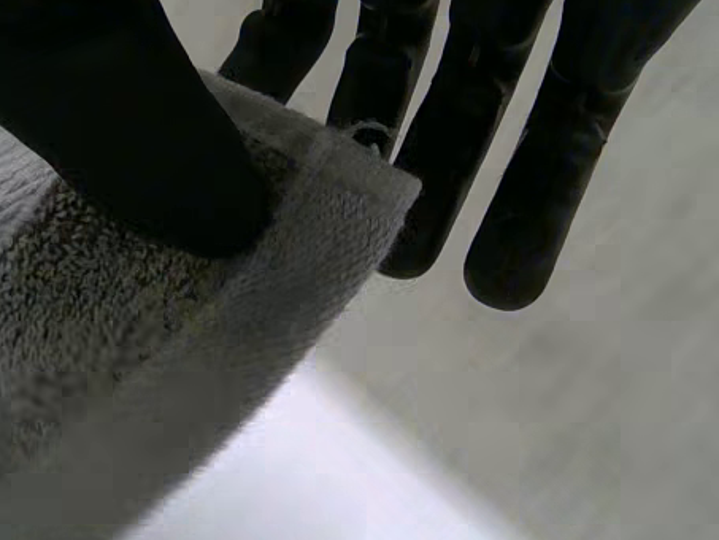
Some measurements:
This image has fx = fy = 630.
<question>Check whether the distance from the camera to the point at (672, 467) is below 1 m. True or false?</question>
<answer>true</answer>
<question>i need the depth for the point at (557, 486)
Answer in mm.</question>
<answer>560 mm, roughly.</answer>
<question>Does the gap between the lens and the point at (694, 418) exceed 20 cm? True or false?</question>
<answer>true</answer>
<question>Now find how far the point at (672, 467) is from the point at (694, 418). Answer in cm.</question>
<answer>It's about 4.6 cm.</answer>
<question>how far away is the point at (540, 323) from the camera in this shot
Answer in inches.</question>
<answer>21.6 in, roughly.</answer>
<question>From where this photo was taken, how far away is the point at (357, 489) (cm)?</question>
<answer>Roughly 46.9 cm.</answer>
